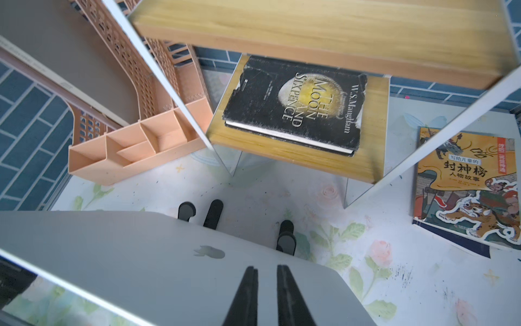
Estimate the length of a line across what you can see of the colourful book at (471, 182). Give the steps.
Actual size ≈ 23.8 cm
Edge pixels: (466, 237), (476, 134)
Size in the image = √((476 − 466)² + (237 − 134)²) = 103 px
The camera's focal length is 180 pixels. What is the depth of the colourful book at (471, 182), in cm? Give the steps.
Distance = focal length × actual size ÷ size in the image = 180 × 23.8 ÷ 103 = 41.6 cm
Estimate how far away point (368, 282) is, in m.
0.364
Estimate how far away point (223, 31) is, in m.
0.144
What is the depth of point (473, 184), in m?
0.399
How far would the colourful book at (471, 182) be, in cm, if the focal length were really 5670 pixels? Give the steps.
Distance = focal length × actual size ÷ size in the image = 5670 × 23.8 ÷ 103 = 1310.2 cm
